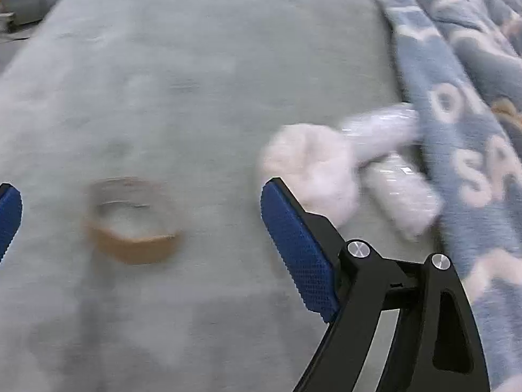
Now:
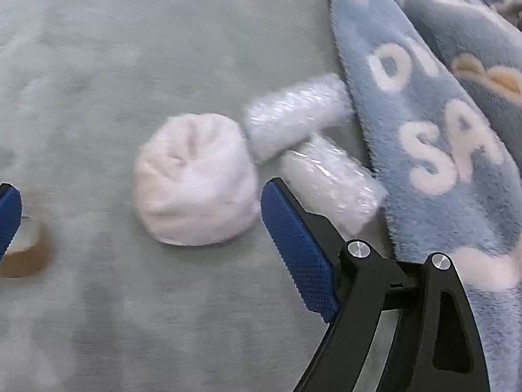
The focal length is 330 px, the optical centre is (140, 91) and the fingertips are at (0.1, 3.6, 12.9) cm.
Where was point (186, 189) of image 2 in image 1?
[312, 185]
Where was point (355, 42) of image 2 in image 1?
[417, 78]
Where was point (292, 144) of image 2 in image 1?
[377, 157]
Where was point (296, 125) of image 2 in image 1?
[381, 142]
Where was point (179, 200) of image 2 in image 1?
[310, 195]
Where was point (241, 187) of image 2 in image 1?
[348, 187]
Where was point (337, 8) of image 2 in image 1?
[401, 46]
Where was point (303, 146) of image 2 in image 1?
[384, 159]
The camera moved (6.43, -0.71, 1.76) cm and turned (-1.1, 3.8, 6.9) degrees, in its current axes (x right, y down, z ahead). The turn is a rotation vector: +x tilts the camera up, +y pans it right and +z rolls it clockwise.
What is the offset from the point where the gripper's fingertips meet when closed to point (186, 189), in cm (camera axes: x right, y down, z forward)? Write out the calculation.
Same point in image 1: (312, 185)
Lens distortion: too large to triangulate
Estimated depth ≈ 13.6 cm
Right of the camera ≈ 1.9 cm
Down from the camera ≈ 4.2 cm
From the fingertips = (right, down, depth) - fingertips = (1.9, 4.2, 13.6) - (0.1, 3.6, 12.9) = (1.8, 0.6, 0.7) cm
Between the fingers? maybe
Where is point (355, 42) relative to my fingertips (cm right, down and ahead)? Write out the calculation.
Same point in image 1: (417, 78)
Lens distortion: too large to triangulate
Estimated depth ≈ 22.0 cm
Right of the camera ≈ 17.1 cm
Down from the camera ≈ -3.9 cm
From the fingertips = (right, down, depth) - fingertips = (17.1, -3.9, 22.0) - (0.1, 3.6, 12.9) = (17.0, -7.5, 9.1) cm
Between the fingers? no
